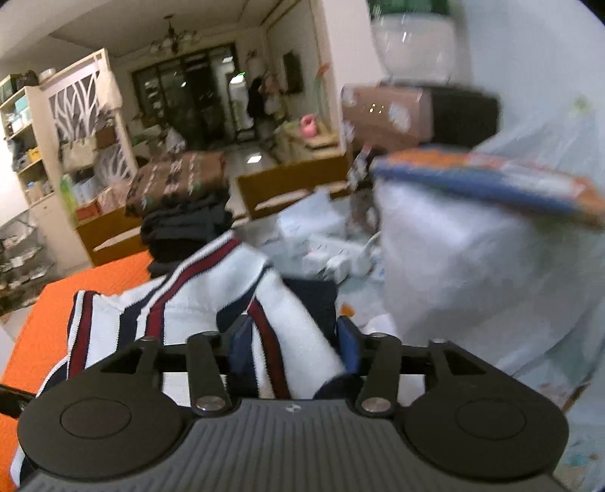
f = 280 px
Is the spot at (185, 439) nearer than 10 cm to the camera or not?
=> yes
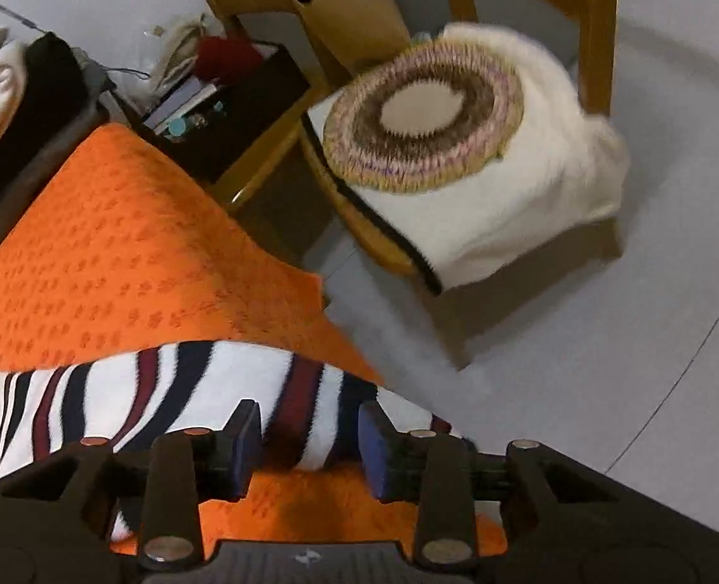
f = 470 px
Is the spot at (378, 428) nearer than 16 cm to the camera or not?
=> yes
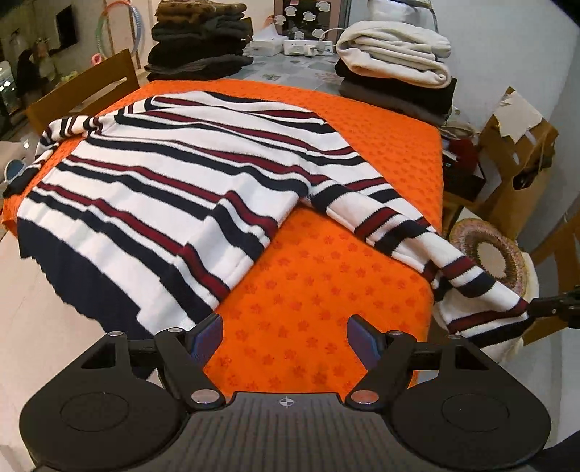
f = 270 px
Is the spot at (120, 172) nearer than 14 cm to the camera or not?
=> no
